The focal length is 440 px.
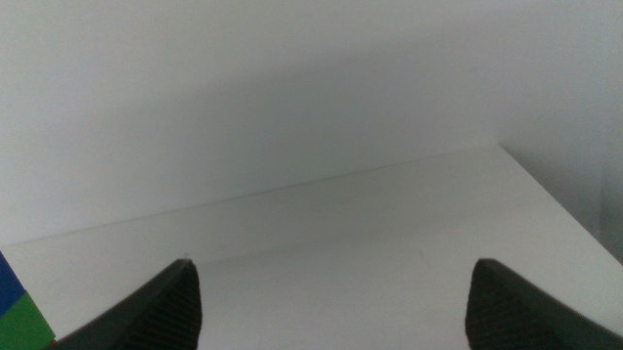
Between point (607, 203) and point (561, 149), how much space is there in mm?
113

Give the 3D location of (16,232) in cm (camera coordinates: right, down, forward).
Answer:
(-47.9, 9.3, 71.1)

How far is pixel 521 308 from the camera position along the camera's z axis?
0.093 m

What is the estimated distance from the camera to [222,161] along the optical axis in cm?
65.5

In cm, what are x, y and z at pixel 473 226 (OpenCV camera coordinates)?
(17.0, 5.4, 46.6)

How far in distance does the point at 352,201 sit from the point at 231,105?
21.7cm

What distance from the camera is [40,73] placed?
0.602 m

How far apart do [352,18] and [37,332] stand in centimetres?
47.8

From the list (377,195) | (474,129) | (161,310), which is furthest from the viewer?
(474,129)

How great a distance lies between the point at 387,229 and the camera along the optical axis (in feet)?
1.644

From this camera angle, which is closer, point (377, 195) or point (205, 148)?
point (377, 195)

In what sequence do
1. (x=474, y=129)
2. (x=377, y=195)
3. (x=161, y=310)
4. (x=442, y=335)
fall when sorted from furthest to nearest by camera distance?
(x=474, y=129) → (x=377, y=195) → (x=442, y=335) → (x=161, y=310)

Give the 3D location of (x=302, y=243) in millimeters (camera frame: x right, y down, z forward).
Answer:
(-10, 81, 518)

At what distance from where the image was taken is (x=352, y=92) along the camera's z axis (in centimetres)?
60.9

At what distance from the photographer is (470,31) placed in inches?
22.67

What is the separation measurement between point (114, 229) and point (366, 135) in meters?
0.414

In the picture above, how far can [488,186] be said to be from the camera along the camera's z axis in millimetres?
535

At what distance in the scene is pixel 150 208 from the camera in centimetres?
69.0

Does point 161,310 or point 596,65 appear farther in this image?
point 596,65

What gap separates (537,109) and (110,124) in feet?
1.971

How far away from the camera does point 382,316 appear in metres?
0.379

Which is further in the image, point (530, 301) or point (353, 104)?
point (353, 104)

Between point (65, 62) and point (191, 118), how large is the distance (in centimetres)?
18.0
